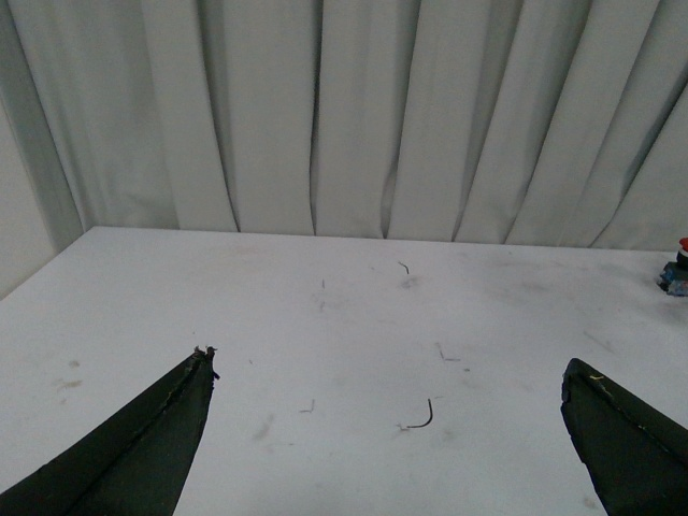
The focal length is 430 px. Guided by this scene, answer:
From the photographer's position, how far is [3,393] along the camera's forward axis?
1.344 feet

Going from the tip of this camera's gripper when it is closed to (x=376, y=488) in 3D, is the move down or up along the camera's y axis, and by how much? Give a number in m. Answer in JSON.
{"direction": "down", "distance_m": 0.160}

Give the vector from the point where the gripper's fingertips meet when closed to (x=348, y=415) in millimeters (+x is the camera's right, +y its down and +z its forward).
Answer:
(-5, 122, 302)

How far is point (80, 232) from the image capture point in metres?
0.687

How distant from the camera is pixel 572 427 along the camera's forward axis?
0.095 metres

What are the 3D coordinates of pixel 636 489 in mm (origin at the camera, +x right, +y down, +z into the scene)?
(53, 41, 77)

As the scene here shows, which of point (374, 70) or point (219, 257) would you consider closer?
point (374, 70)

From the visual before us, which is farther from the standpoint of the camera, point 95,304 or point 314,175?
point 314,175

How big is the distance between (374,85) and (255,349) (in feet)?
1.195

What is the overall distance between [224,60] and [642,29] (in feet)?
1.657

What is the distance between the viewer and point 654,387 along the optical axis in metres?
0.452

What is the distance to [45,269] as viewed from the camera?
0.599 m

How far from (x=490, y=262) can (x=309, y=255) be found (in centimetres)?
27.9

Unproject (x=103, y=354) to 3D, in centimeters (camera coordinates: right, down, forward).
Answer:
(-26.2, 9.9, 46.2)

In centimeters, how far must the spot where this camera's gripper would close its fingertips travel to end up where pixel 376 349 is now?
39.2

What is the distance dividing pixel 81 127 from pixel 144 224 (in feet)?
0.563

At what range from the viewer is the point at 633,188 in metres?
0.629

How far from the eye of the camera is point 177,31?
51.6 centimetres

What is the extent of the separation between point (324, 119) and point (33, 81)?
389 millimetres

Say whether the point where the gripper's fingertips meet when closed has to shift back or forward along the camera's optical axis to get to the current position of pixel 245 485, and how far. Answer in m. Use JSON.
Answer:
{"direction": "forward", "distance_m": 0.239}

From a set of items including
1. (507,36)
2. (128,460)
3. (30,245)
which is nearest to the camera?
(128,460)

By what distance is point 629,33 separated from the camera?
19.65 inches

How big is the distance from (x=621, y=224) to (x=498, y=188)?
219 millimetres

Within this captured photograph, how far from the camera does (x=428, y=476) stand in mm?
353

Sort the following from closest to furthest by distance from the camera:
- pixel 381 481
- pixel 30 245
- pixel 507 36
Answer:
pixel 381 481 < pixel 507 36 < pixel 30 245

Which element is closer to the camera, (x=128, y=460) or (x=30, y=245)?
(x=128, y=460)

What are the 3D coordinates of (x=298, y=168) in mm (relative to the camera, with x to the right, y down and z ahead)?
(-68, -139, 626)
